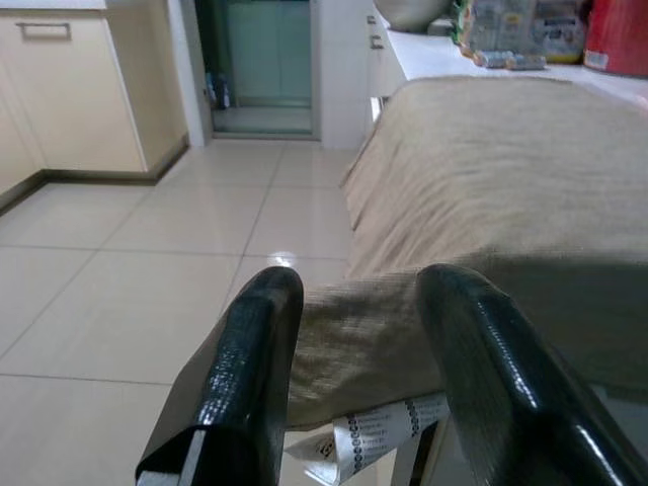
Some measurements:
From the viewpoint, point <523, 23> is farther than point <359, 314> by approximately 32 cm.
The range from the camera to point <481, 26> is 54 cm.
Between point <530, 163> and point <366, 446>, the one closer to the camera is point <366, 446>.
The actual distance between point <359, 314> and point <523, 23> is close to 51 cm.
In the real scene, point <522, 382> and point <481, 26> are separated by 60 cm, point to point.
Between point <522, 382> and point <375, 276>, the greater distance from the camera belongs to point <375, 276>.
